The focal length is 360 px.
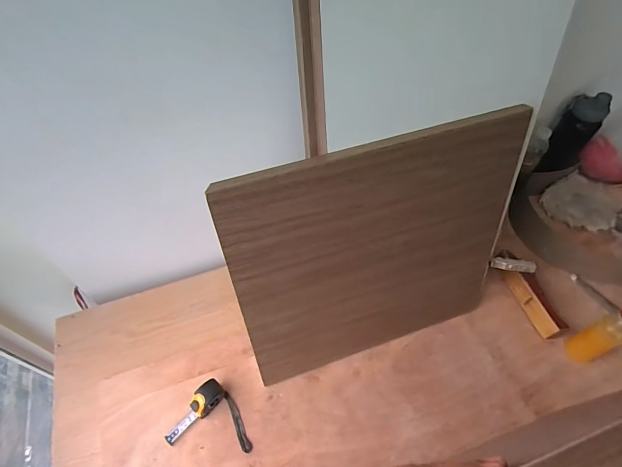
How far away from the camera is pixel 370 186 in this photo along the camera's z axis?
1.666 feet

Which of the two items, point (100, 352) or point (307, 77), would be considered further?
point (100, 352)

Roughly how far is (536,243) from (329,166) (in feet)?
2.135

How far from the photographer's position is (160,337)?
0.759 m

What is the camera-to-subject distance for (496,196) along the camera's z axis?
1.961ft

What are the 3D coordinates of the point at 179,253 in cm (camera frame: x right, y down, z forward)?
(-35.5, 5.3, 95.3)

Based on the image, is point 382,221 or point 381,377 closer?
point 382,221

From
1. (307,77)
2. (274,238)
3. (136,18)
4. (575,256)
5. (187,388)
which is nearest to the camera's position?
(307,77)

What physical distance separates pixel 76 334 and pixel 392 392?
2.180 ft

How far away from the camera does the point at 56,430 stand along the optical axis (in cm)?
65.1

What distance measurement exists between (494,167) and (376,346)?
402mm

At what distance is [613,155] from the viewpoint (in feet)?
3.132

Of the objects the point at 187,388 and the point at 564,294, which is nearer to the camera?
the point at 187,388

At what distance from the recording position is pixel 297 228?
19.92 inches

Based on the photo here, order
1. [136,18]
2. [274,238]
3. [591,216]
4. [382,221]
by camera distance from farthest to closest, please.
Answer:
1. [591,216]
2. [136,18]
3. [382,221]
4. [274,238]

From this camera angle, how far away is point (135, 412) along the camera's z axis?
656 mm

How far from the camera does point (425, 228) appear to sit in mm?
583

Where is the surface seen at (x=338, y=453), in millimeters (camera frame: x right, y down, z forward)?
(47, 378, 624)

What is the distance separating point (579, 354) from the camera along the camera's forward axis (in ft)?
2.347

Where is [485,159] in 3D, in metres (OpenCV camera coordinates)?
(0.250, -0.106, 0.531)

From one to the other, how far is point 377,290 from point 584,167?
2.489 ft

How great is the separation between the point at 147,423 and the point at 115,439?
0.187 feet

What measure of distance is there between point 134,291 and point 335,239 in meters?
0.590
